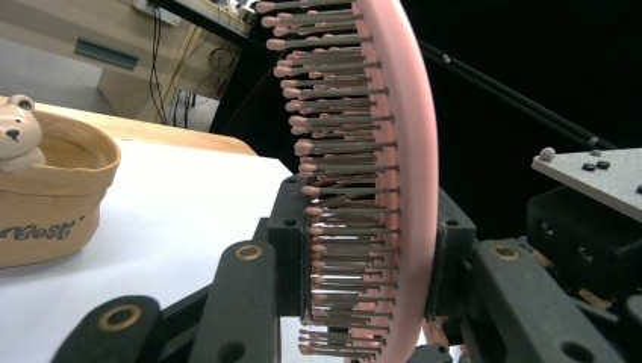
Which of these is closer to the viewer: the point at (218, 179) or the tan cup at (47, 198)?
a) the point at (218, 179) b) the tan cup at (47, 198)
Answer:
b)
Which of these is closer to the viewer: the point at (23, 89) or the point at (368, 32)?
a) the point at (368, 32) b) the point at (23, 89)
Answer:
a)
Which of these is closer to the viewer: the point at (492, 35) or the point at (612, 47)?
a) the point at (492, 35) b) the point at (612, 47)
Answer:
b)
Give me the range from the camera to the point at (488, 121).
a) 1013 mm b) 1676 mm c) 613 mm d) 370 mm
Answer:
a)
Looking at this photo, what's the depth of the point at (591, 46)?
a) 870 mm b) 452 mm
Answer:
a)
